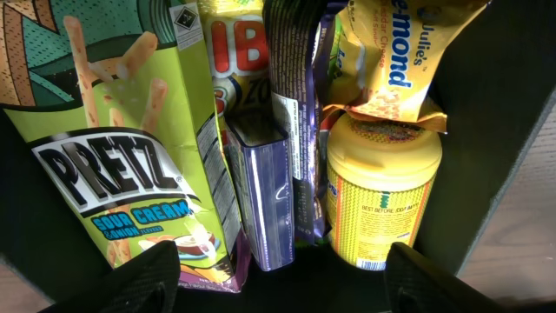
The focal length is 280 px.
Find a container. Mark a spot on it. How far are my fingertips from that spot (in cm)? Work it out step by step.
Where the fingertips would meet: pixel (277, 257), depth ≈ 9.5 cm
Container: pixel (385, 153), depth ≈ 12.4 cm
Forward = object depth - fingertip depth = 12.4 - 9.5 = 2.9 cm
Right of the fingertips ≈ 4.7 cm
Down from the fingertips ≈ -3.5 cm
Distance = √(forward² + right² + down²) = √(2.9² + 4.7² + (-3.5)²) = 6.5 cm
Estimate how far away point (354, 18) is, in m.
0.10
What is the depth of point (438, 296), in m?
0.07
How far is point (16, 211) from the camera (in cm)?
11.3
